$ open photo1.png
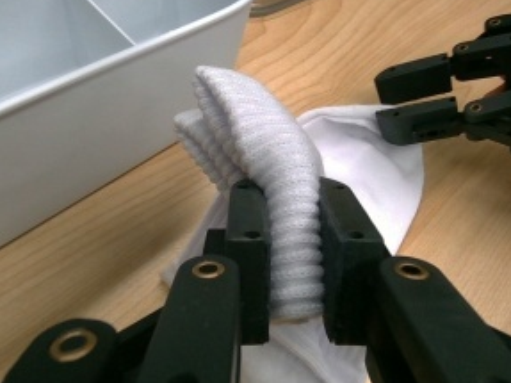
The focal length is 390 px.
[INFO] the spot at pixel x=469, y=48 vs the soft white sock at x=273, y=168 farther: spot at pixel x=469, y=48
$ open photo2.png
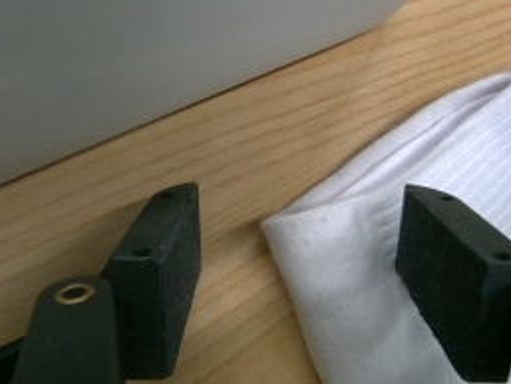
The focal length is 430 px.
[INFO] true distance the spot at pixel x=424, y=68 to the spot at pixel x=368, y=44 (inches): 1.1
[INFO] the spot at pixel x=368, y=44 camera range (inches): 7.2
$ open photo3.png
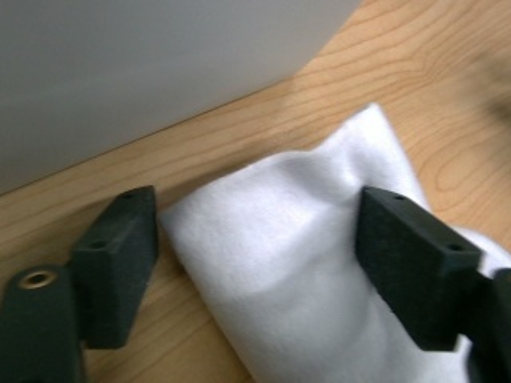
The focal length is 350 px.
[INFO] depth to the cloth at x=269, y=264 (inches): 3.7
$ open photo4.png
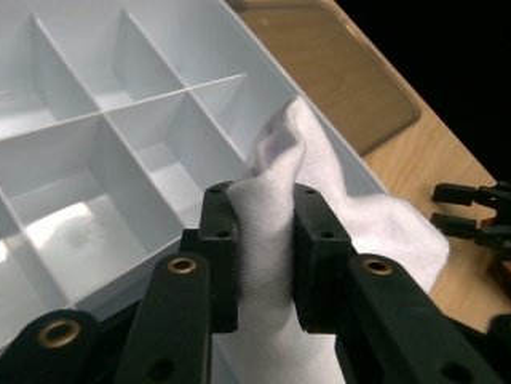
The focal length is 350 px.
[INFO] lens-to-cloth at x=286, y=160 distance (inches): 3.7
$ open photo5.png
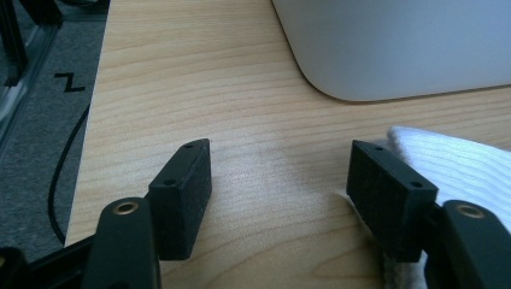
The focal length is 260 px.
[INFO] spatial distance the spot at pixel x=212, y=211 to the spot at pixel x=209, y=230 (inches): 0.4
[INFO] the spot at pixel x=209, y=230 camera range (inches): 5.3
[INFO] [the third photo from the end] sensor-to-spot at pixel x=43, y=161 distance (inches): 4.1
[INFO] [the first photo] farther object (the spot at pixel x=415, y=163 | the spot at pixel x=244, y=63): spot at pixel x=244, y=63
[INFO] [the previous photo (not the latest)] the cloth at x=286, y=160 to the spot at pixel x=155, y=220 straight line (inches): 5.4
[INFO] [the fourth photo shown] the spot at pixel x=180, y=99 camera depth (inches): 9.9
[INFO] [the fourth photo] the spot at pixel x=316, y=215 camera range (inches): 3.5
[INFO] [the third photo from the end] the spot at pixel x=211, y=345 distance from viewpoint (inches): 5.3
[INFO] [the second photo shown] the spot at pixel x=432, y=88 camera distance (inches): 7.4
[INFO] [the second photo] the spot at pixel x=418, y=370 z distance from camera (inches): 5.7
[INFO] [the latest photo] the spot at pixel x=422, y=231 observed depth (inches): 2.9
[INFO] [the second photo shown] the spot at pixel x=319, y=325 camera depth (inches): 5.6
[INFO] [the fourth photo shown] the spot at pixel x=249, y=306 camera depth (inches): 3.6
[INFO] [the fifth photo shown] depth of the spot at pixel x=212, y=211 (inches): 5.5
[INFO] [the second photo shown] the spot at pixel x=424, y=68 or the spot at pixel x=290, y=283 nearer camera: spot at pixel x=290, y=283
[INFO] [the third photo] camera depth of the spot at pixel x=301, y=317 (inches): 3.7
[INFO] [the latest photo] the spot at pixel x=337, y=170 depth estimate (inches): 6.3
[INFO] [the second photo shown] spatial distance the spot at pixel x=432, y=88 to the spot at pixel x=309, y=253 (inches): 3.9
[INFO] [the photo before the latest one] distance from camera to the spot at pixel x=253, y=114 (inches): 11.4
